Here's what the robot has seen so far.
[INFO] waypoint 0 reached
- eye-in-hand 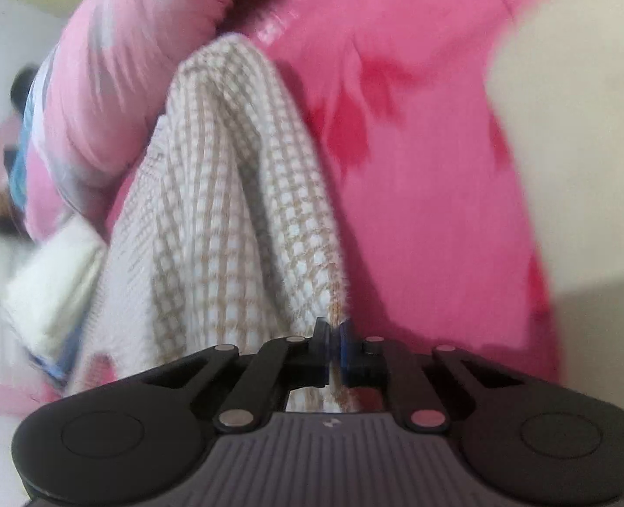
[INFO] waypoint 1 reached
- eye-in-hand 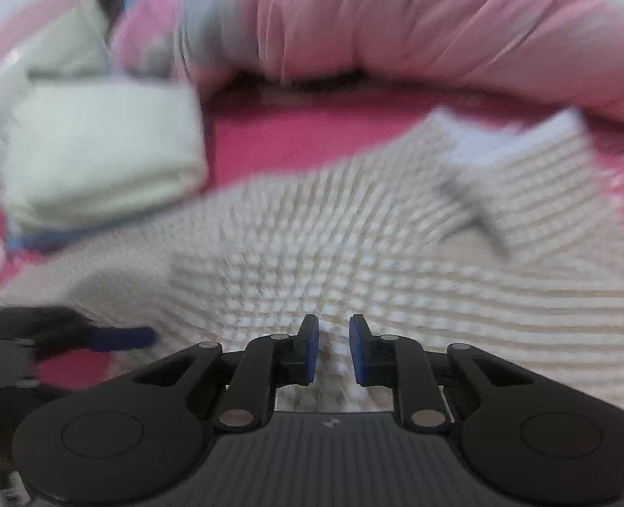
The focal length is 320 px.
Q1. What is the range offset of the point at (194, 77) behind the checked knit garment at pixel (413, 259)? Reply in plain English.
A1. The additional distance from the camera to the point at (194, 77), beyond the checked knit garment at pixel (413, 259), is 7.1 in.

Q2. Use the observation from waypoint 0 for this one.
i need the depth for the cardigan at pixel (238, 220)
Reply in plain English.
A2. The cardigan at pixel (238, 220) appears at a camera distance of 6.8 in.

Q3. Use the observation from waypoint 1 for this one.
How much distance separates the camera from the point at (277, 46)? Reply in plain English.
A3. The depth of the point at (277, 46) is 11.4 in.

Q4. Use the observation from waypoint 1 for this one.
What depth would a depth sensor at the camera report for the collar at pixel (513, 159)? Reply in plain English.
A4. The z-distance from the camera to the collar at pixel (513, 159) is 8.2 in.

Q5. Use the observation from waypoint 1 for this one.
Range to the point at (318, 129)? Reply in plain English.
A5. The range from the camera to the point at (318, 129) is 14.3 in.

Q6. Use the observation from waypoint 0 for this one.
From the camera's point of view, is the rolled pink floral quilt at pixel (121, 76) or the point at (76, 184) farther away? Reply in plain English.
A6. Of the point at (76, 184) and the rolled pink floral quilt at pixel (121, 76), the camera is farther from the point at (76, 184).

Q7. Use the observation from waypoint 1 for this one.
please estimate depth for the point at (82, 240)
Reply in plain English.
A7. The camera is separated from the point at (82, 240) by 13.5 in.

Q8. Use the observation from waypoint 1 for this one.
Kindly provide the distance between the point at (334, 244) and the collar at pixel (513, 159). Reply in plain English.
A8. The direct distance between the point at (334, 244) and the collar at pixel (513, 159) works out to 6.0 in.

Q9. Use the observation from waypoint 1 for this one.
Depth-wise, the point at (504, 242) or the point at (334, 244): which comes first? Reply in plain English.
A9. Depth-wise, of the point at (504, 242) and the point at (334, 244), the nearer is the point at (504, 242).

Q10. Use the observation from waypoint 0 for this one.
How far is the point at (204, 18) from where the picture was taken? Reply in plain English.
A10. The point at (204, 18) is at a depth of 14.4 in.

